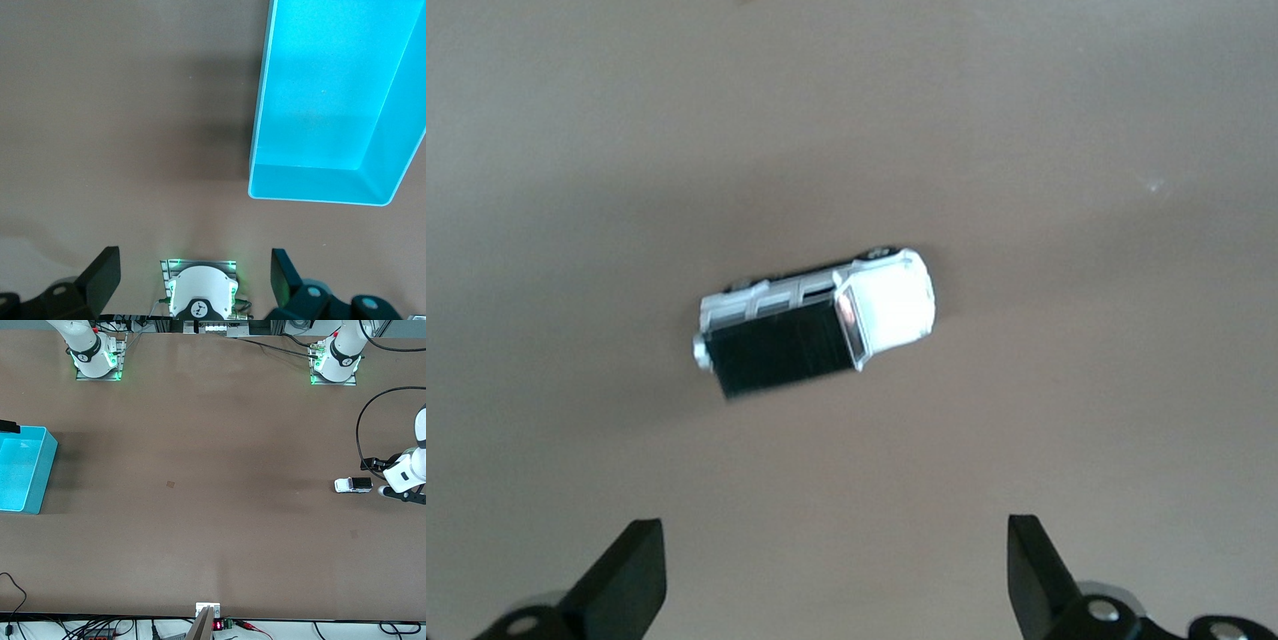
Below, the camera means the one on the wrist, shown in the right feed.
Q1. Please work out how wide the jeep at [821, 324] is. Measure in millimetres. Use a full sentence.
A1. The true width of the jeep at [821, 324] is 58 millimeters.

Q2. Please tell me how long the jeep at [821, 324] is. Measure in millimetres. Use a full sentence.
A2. Lengthwise, the jeep at [821, 324] comes in at around 133 millimeters.

